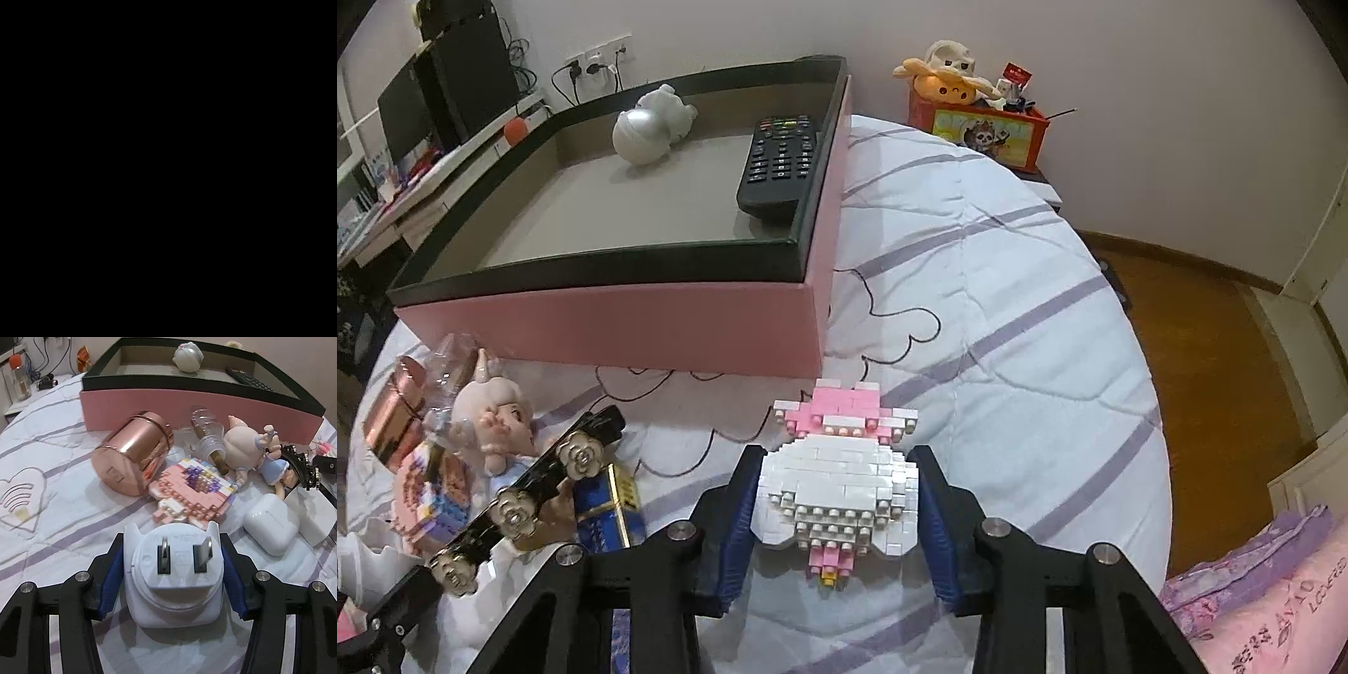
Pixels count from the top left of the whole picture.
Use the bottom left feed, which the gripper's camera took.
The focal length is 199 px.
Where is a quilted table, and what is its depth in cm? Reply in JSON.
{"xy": [53, 520], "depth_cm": 12.4}
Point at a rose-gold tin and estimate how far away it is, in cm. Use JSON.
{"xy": [132, 459], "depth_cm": 12.0}
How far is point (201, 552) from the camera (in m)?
0.075
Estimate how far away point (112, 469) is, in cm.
13.0
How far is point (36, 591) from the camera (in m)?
0.060
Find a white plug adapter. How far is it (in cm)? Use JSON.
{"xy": [173, 574], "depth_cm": 7.2}
